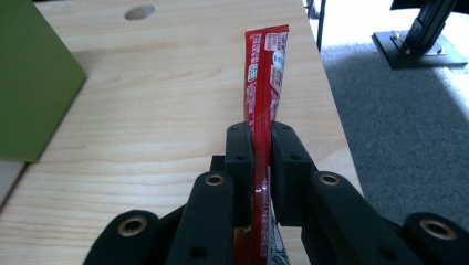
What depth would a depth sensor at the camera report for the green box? roughly 218 millimeters
